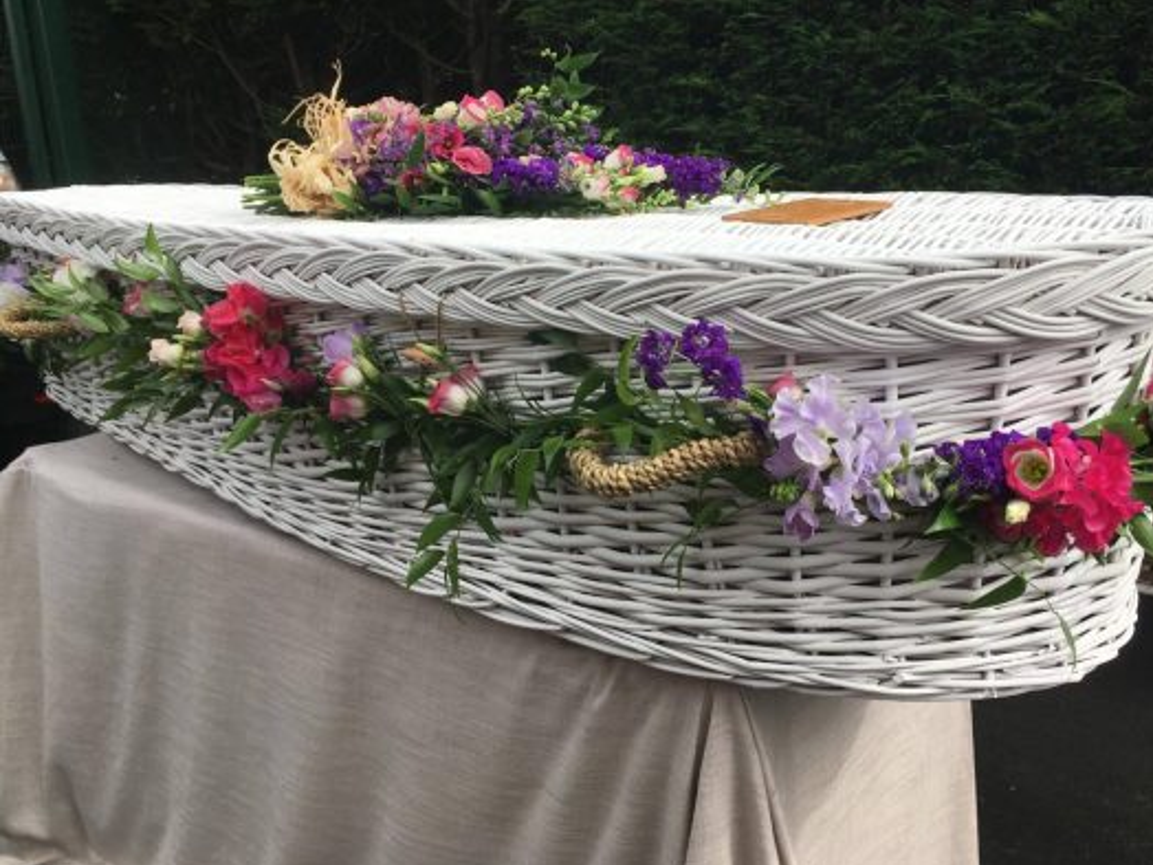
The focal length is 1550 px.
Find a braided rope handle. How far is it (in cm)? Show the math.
Pixel: (661, 465)
Edges: (573, 478), (764, 450)
Apparent size = √((764 - 573)² + (478 - 450)²) = 193 px
Real size ≈ 13.2 cm
Depth = focal length × real size / apparent size = 1550 × 13.2 / 193 = 106.0 cm
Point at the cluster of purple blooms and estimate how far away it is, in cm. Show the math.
Pixel: (841, 456)
Edges: (771, 408), (918, 507)
Apparent size = √((918 - 771)² + (507 - 408)²) = 177 px
Real size ≈ 11.7 cm
Depth = focal length × real size / apparent size = 1550 × 11.7 / 177 = 102.5 cm
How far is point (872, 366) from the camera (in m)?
1.066
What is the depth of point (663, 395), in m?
1.109
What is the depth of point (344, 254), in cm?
125.7
